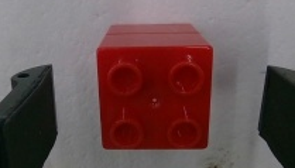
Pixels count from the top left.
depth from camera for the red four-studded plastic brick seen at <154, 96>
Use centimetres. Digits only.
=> 8
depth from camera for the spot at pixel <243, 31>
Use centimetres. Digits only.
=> 12
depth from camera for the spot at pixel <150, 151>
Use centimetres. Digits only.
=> 13
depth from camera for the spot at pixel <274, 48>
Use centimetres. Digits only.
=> 12
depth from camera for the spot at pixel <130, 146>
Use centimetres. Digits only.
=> 8
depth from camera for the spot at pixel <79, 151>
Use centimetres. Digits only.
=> 13
